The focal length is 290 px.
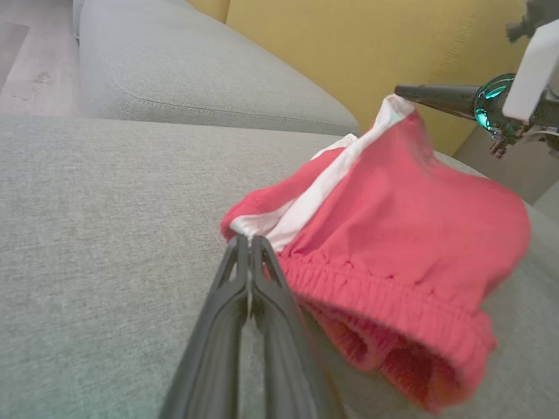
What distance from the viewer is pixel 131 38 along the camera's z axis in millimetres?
547

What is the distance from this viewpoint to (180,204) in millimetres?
167

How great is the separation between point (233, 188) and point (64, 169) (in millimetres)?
106

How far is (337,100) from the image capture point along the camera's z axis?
0.73 metres

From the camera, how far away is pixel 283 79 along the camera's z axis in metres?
0.63

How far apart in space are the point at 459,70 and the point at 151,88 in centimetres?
60.6

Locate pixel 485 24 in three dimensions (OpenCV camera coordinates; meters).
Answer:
(0.394, -0.357, 0.584)

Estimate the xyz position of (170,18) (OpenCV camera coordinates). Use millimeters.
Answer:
(-305, -539, 781)

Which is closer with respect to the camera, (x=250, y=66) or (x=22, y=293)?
(x=22, y=293)

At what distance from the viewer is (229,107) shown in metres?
0.47

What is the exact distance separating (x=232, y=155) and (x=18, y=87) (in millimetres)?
1208

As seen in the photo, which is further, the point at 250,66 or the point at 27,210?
the point at 250,66

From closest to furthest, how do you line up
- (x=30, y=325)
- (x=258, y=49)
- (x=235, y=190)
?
(x=30, y=325) < (x=235, y=190) < (x=258, y=49)

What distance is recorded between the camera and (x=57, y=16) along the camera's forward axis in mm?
1788

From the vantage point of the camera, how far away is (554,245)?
1.152ft

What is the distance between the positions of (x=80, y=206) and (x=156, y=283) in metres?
0.06

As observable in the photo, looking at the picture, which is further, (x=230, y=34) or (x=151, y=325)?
(x=230, y=34)

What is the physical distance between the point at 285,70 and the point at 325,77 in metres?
0.14

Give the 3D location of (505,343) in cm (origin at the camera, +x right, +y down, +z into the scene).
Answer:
(13.5, 8.1, 17.7)

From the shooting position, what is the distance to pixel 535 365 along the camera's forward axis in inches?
6.86

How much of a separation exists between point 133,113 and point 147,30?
0.33 meters

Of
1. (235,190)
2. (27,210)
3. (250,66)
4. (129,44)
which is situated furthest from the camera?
(250,66)

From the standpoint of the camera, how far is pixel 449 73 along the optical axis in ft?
2.05
